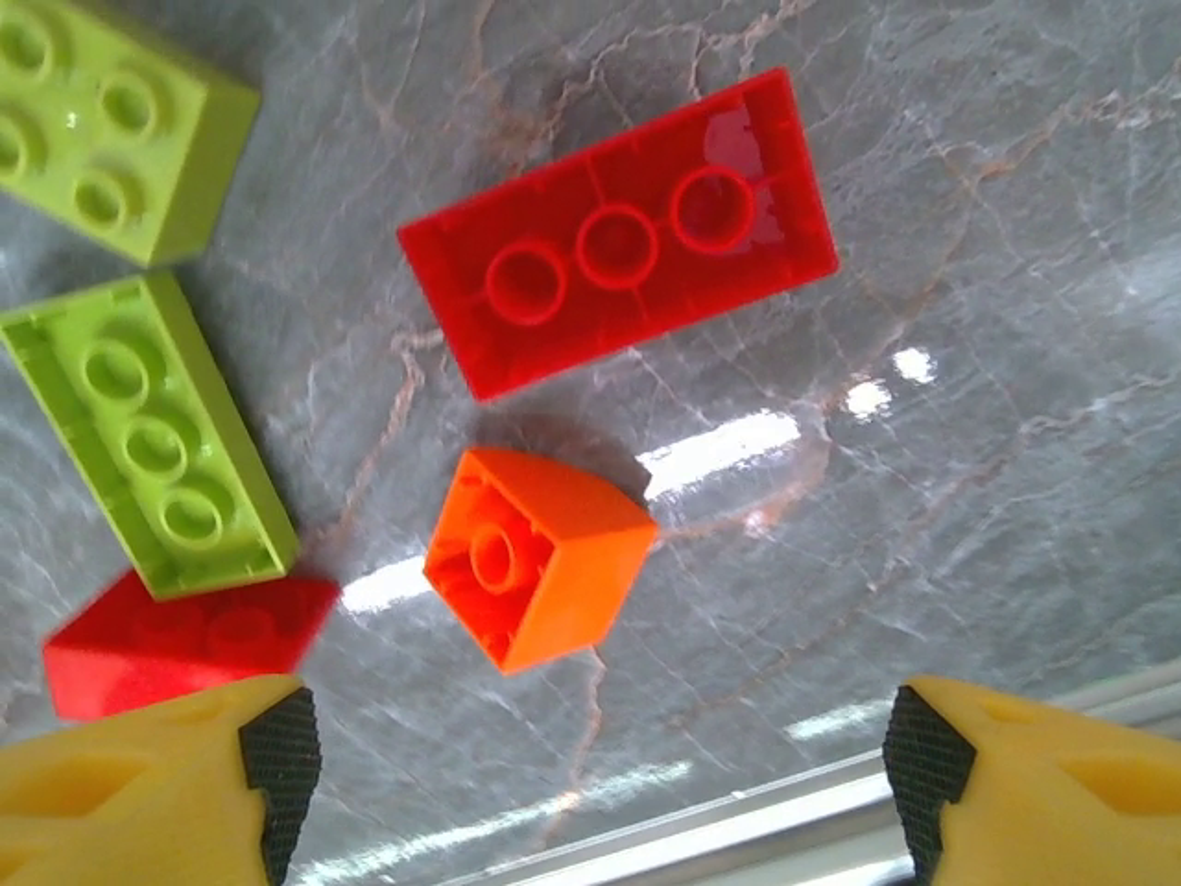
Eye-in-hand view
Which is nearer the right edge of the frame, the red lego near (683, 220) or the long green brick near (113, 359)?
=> The red lego
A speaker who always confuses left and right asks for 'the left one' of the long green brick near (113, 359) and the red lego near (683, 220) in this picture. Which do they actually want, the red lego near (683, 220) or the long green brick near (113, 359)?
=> The red lego
